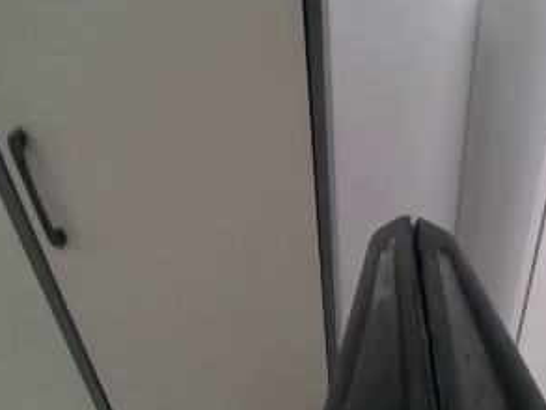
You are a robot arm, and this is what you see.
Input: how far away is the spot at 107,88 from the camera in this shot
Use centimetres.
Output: Roughly 41.6 centimetres from the viewpoint.
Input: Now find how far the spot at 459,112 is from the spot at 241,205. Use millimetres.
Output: About 328 millimetres.
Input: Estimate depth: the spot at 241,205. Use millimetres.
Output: Roughly 451 millimetres from the viewpoint.
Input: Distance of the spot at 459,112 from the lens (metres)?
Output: Depth: 0.664 metres.
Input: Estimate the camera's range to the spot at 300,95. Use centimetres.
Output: Around 40.8 centimetres.
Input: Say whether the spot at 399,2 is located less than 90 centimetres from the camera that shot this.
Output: Yes
